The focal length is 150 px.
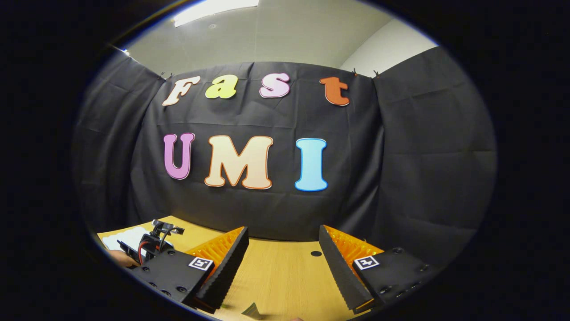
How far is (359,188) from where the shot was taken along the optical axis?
29.16 inches

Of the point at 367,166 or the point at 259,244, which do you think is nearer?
the point at 259,244

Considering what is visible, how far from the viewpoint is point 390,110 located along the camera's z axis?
68.7 centimetres

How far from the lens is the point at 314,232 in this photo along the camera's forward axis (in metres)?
0.71

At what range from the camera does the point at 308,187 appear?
0.72 meters

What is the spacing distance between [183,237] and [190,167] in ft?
1.54

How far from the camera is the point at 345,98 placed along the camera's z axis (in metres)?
0.78

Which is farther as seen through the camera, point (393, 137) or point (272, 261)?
point (393, 137)

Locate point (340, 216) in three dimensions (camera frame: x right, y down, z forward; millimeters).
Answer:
(322, 344, 737)

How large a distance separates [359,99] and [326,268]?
3.642 feet

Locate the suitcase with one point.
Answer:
[124, 238]

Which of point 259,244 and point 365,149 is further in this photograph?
point 365,149

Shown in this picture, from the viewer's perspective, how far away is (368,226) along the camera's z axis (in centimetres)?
74.1

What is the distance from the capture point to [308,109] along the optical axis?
766 millimetres

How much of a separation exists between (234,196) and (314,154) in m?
0.49

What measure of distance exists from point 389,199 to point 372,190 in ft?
0.44

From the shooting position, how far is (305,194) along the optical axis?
0.72 m

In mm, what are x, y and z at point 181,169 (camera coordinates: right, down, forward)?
(-612, 36, 676)
